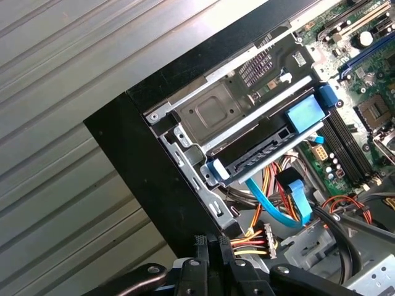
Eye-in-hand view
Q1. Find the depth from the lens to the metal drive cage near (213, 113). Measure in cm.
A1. 34.1

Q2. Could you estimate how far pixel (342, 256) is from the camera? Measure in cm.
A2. 24.4

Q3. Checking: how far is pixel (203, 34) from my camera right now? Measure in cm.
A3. 34.5

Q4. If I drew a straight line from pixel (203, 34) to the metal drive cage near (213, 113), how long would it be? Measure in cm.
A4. 11.5

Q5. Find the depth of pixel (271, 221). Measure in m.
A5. 0.345

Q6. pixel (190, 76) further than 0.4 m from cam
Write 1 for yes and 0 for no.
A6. 0

